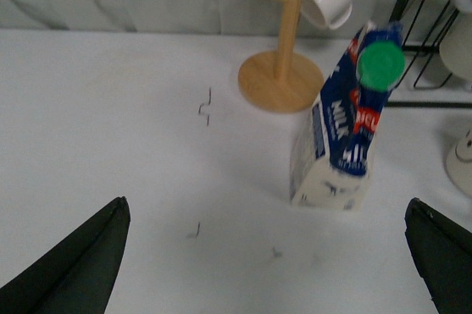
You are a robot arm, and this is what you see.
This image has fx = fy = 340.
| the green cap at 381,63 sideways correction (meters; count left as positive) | -0.095 |
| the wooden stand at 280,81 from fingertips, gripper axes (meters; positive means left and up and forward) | [-0.063, -0.114, 0.379] |
